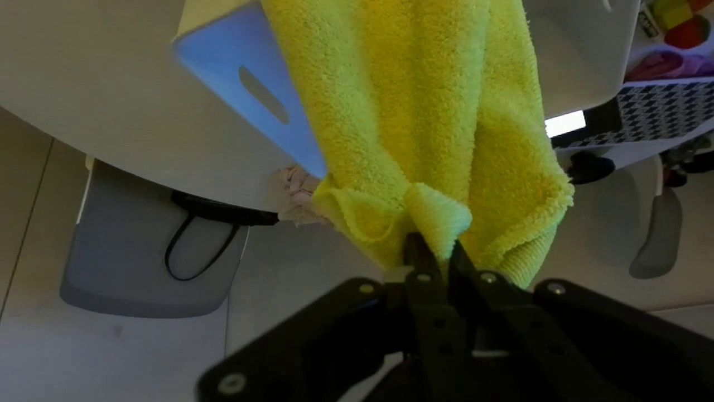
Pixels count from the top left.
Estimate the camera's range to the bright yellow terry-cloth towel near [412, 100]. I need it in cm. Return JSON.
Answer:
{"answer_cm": 19.1}
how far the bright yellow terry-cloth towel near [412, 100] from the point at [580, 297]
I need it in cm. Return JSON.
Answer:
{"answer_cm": 11.3}
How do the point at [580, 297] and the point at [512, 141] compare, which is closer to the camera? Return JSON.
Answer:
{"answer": "point at [580, 297]"}
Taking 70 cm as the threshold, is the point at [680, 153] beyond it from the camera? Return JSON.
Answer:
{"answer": true}
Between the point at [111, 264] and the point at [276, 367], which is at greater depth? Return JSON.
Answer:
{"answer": "point at [111, 264]"}
